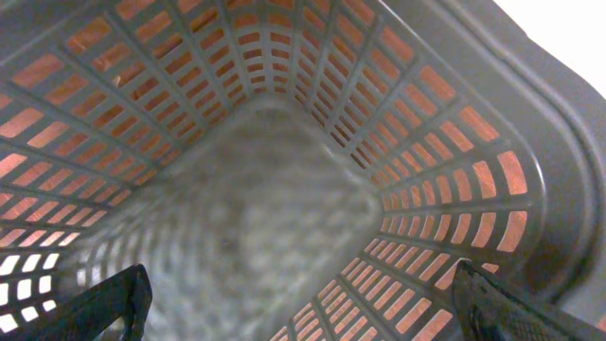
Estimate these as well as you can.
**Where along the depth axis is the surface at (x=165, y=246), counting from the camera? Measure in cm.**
36.9 centimetres, roughly.

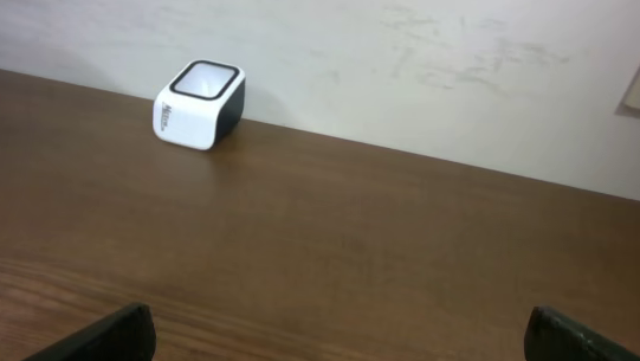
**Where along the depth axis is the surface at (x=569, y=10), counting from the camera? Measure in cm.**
48.1 centimetres, roughly.

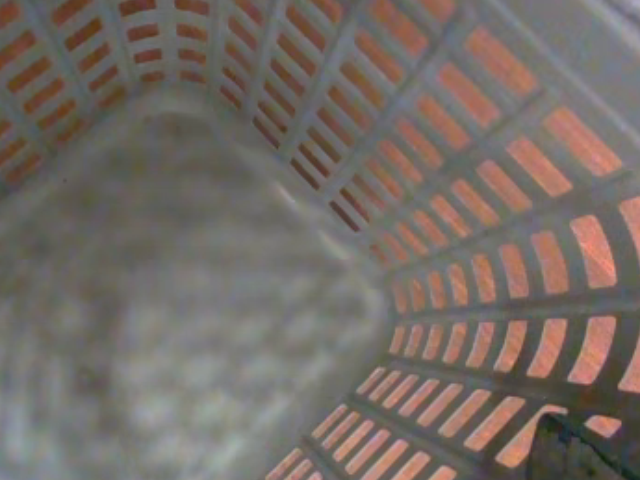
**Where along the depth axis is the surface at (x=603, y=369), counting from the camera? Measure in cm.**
19.7 centimetres, roughly.

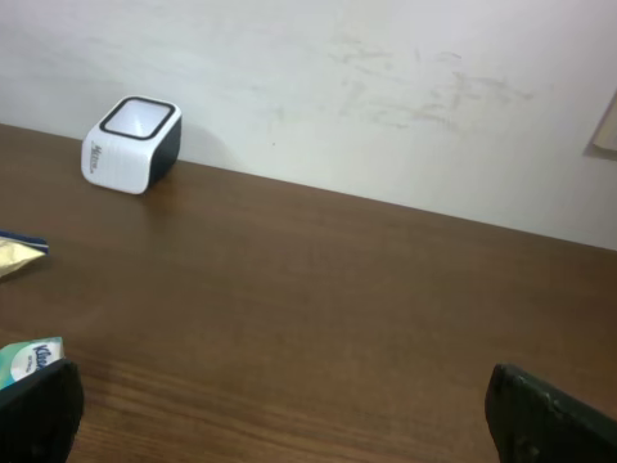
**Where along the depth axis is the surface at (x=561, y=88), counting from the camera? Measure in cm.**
53.4 centimetres, roughly.

